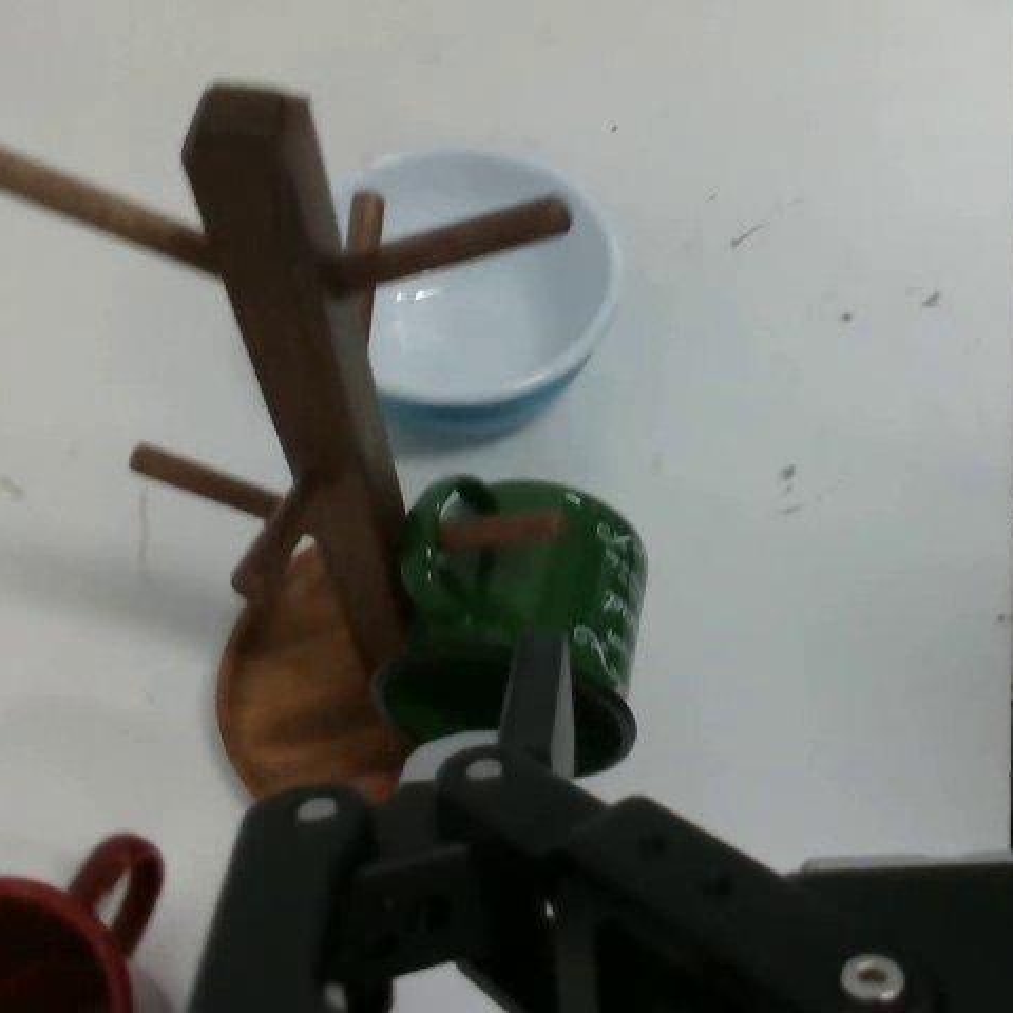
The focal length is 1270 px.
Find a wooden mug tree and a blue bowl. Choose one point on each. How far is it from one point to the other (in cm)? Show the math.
Wooden mug tree: at (323, 621), depth ≈ 52.4 cm
Blue bowl: at (478, 347), depth ≈ 62.3 cm
Gap in the image plane ≈ 13.5 cm
Depth gap = 62.3 - 52.4 = 9.9 cm
Straight-line distance = √(gap in the image plane² + depth gap²) = √(13.5² + 9.9²) = 16.7 cm
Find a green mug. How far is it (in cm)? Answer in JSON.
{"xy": [577, 585], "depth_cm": 42.9}
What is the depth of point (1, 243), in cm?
63.7
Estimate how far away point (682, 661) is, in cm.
55.4
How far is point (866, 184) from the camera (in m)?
0.704
